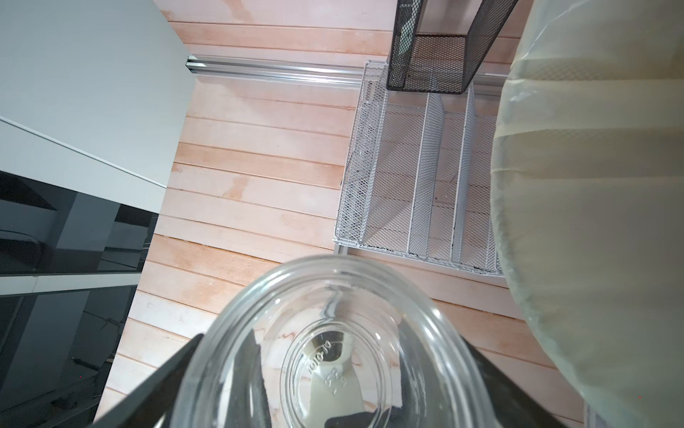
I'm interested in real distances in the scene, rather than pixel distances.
- Please compute the straight-line distance between the spot at 561,32 and the spot at 341,146. Answer in a sentence.
- The direct distance between the spot at 561,32 and the spot at 341,146 works out to 45.0 centimetres.
- Less than 39 centimetres from the camera: is that where the spot at 581,220 is?
- yes
- distance from camera to the spot at 555,101? Answer in a sentence.
- The distance from the camera to the spot at 555,101 is 17.2 centimetres.
